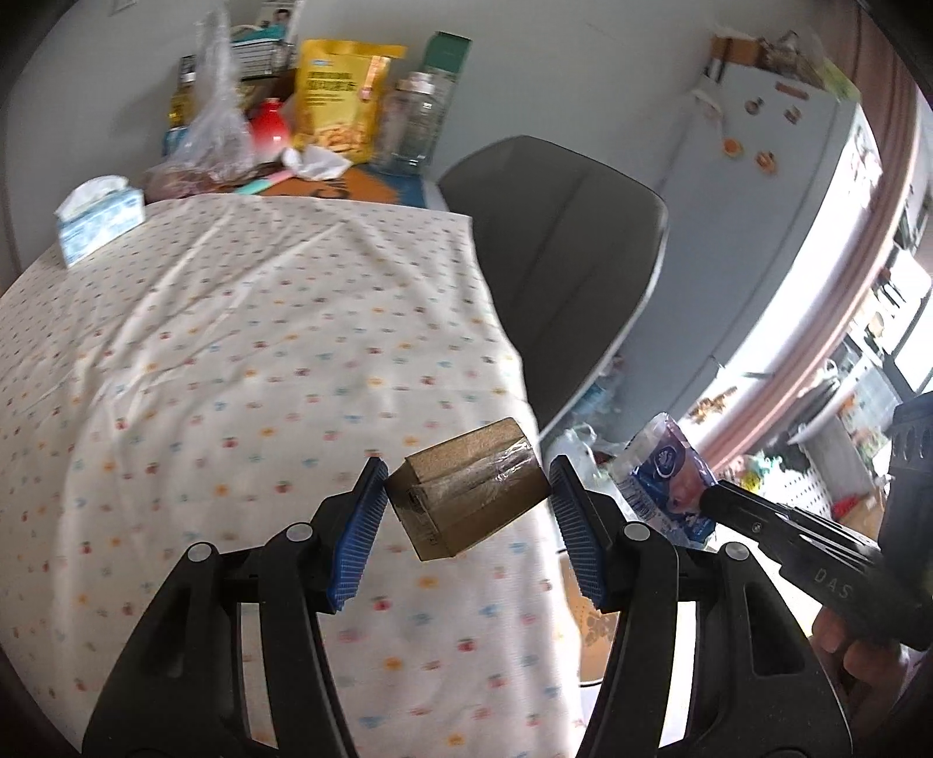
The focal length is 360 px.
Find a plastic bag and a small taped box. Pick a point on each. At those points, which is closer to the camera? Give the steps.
Plastic bag: pixel (215, 154), depth: about 41.6 cm
Small taped box: pixel (458, 490), depth: about 9.9 cm
Depths: 9.9 < 41.6
Answer: small taped box
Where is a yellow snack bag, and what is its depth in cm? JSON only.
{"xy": [338, 119], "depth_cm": 54.9}
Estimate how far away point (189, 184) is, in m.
0.382
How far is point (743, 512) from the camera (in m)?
0.120
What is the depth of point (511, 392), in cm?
27.4
